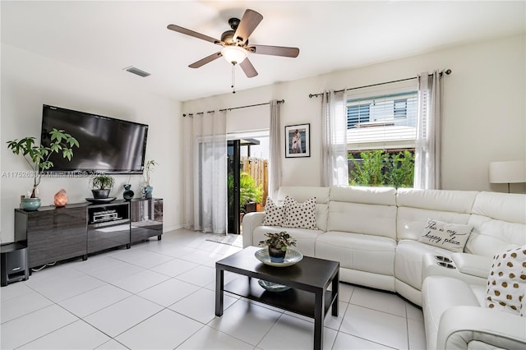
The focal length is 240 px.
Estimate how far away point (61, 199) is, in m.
3.213
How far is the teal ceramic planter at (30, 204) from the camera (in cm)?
289.6
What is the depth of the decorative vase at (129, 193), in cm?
405.9
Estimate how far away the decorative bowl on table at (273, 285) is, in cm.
207.4
